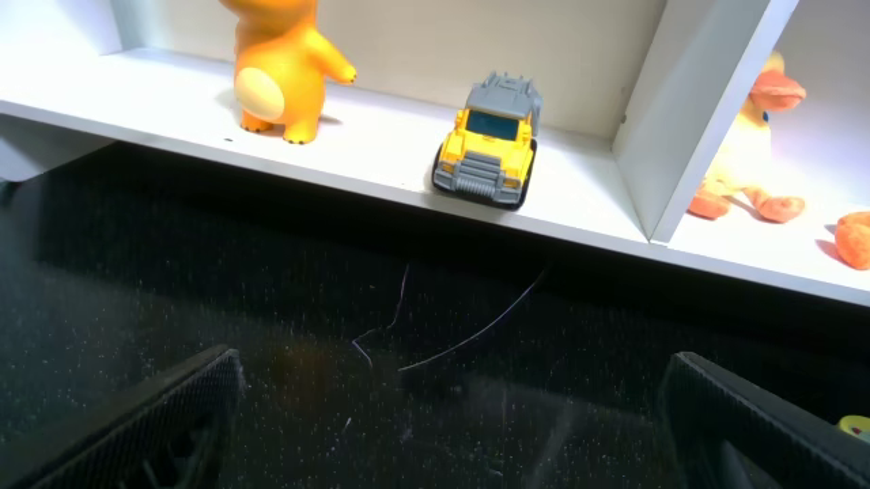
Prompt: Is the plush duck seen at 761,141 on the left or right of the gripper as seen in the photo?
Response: right

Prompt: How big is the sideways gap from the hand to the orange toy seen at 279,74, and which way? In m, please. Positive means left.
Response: 0.118

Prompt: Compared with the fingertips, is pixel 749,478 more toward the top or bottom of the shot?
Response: Bottom.

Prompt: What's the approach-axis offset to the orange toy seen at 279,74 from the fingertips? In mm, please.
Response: 248

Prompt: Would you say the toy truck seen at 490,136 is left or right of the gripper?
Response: right

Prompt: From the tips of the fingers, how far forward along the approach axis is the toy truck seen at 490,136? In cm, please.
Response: 20.5

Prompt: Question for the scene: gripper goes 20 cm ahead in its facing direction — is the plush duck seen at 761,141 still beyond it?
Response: Yes.

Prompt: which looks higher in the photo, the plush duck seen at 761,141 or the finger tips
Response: The plush duck seen at 761,141.

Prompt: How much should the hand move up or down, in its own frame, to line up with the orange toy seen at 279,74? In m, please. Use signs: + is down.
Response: -0.045

